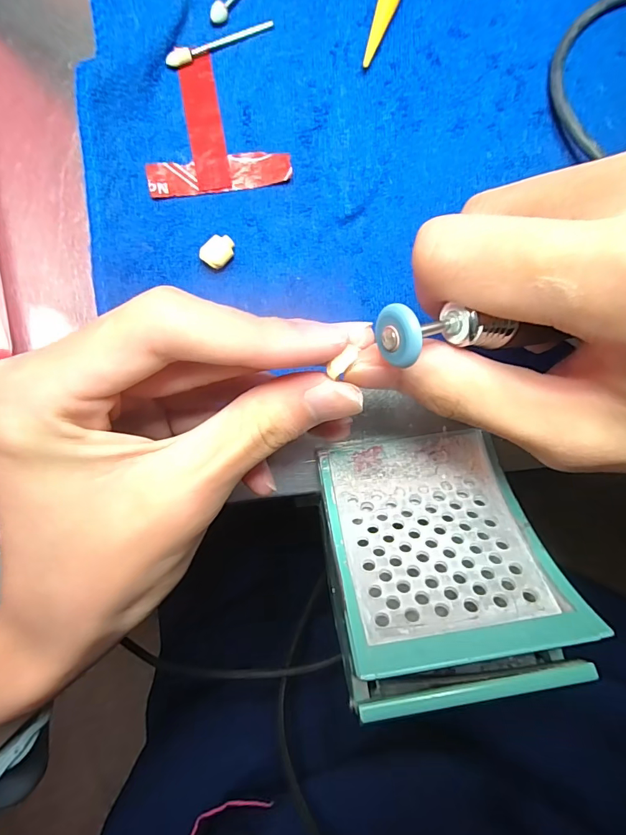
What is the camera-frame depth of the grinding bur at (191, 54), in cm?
17.8
